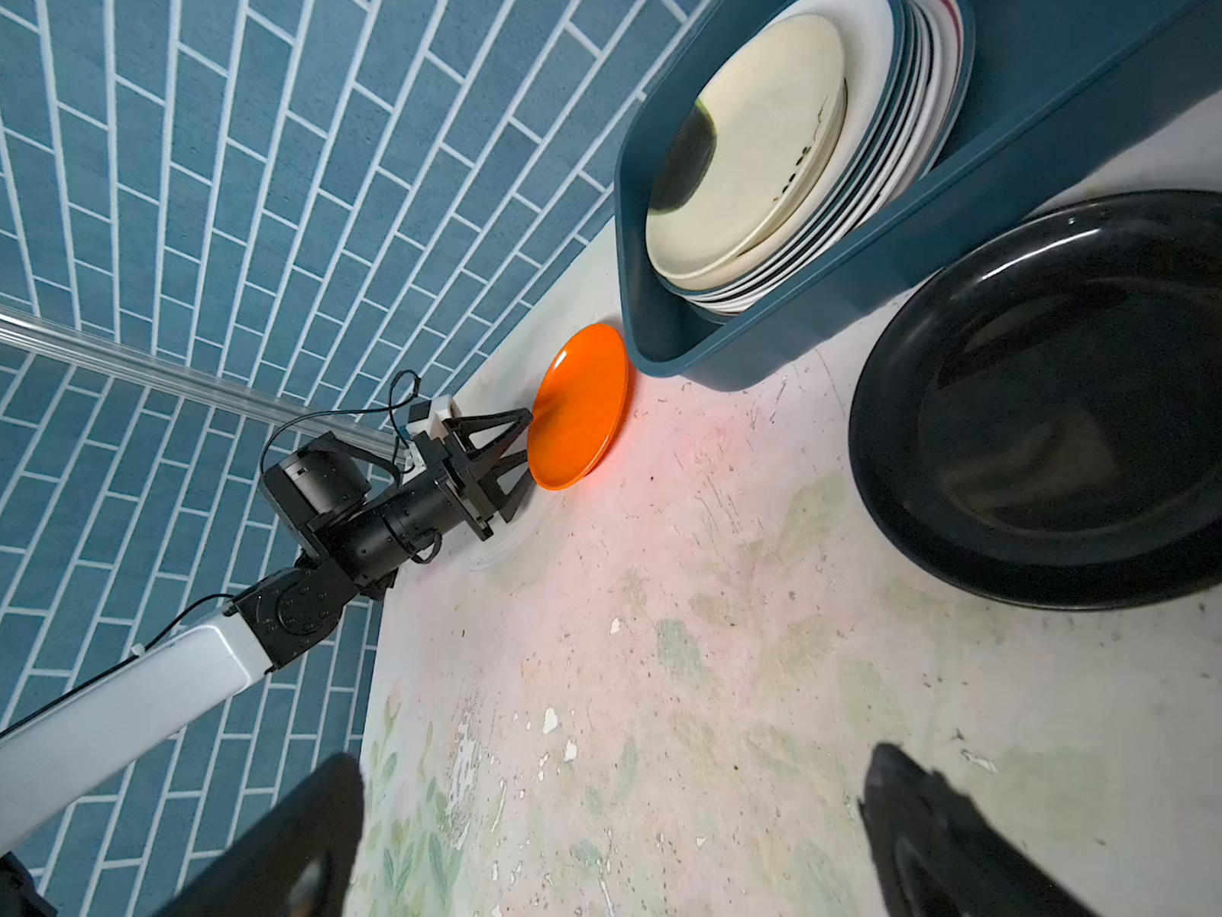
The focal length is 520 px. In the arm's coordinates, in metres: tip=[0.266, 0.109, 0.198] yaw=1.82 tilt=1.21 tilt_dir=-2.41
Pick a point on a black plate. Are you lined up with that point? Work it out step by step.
Black plate: at (1088, 434)
Going straight down, the gripper lands at: (982, 778)
Offset right in the image ≈ 0.073 m
Offset up in the image ≈ 0.106 m
Image right, in the arm's axes = (cos(yaw), sin(yaw)) = (cos(1.82), sin(1.82)) = (-0.247, 0.969)
Image up, in the arm's axes = (-sin(yaw), cos(yaw)) = (-0.969, -0.247)
Move = offset right * image right + offset up * image up = 0.073 * (-0.247, 0.969) + 0.106 * (-0.969, -0.247) = (-0.121, 0.045) m
Goal = tip + move = (0.266, 0.109) + (-0.121, 0.045) = (0.145, 0.154) m
Length of the move = sqrt((-0.121)^2 + 0.045^2) = 0.129 m
Lined up (within 0.02 m)? 0.129 >= 0.02, so no
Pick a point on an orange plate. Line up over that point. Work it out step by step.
Orange plate: at (579, 409)
Going straight down, the gripper lands at: (982, 778)
Offset right in the image ≈ -0.239 m
Offset up in the image ≈ 0.291 m
Image right, in the arm's axes = (cos(yaw), sin(yaw)) = (cos(1.82), sin(1.82)) = (-0.247, 0.969)
Image up, in the arm's axes = (-sin(yaw), cos(yaw)) = (-0.969, -0.247)
Move = offset right * image right + offset up * image up = -0.239 * (-0.247, 0.969) + 0.291 * (-0.969, -0.247) = (-0.223, -0.303) m
Goal = tip + move = (0.266, 0.109) + (-0.223, -0.303) = (0.043, -0.194) m
Length of the move = sqrt((-0.223)^2 + (-0.303)^2) = 0.376 m
Lined up to begin with (within 0.02 m)? 0.376 >= 0.02, so no
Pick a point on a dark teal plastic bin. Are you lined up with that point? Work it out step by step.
Dark teal plastic bin: at (1088, 74)
Going straight down, the gripper lands at: (982, 778)
Offset right in the image ≈ 0.116 m
Offset up in the image ≈ 0.186 m
Image right, in the arm's axes = (cos(yaw), sin(yaw)) = (cos(1.82), sin(1.82)) = (-0.247, 0.969)
Image up, in the arm's axes = (-sin(yaw), cos(yaw)) = (-0.969, -0.247)
Move = offset right * image right + offset up * image up = 0.116 * (-0.247, 0.969) + 0.186 * (-0.969, -0.247) = (-0.209, 0.066) m
Goal = tip + move = (0.266, 0.109) + (-0.209, 0.066) = (0.057, 0.175) m
Length of the move = sqrt((-0.209)^2 + 0.066^2) = 0.219 m
Lined up (within 0.02 m)? 0.219 >= 0.02, so no
